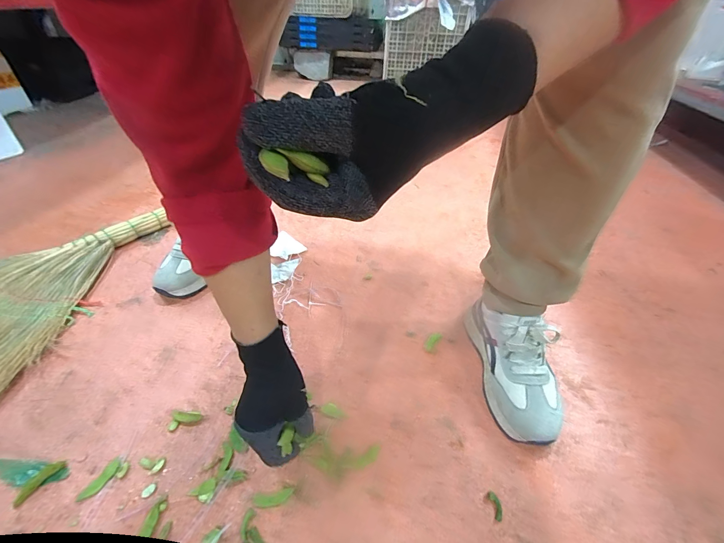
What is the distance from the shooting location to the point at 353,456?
41.6cm

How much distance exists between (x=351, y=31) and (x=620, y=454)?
7.886 ft

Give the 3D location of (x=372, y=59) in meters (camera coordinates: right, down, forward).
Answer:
(0.075, -1.479, 2.249)

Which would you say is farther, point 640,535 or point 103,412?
point 103,412

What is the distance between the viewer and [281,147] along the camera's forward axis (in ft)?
0.51

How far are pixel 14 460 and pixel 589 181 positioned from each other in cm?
73.1

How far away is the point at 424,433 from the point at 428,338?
0.538 ft

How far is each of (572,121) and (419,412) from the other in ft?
1.29

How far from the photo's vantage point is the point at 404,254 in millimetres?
780

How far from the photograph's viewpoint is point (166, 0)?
15.8 cm

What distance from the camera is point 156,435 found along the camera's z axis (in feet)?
1.41

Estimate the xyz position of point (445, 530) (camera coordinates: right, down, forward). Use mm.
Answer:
(93, 288, 358)

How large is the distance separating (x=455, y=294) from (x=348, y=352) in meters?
0.27

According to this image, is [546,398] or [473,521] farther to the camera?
[546,398]

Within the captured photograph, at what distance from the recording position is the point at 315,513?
1.213 feet

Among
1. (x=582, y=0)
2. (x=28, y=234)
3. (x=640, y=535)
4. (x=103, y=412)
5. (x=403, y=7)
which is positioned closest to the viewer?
(x=582, y=0)

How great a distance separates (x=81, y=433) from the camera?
43.3cm

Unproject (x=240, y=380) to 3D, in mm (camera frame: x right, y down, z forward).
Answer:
(-185, 165, 488)

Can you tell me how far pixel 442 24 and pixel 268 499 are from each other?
2.06m

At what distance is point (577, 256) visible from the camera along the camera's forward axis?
38.3cm

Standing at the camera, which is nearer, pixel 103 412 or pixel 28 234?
pixel 103 412

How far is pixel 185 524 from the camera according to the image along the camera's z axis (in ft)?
1.16

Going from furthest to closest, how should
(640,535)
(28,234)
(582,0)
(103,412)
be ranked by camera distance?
(28,234) > (103,412) > (640,535) > (582,0)
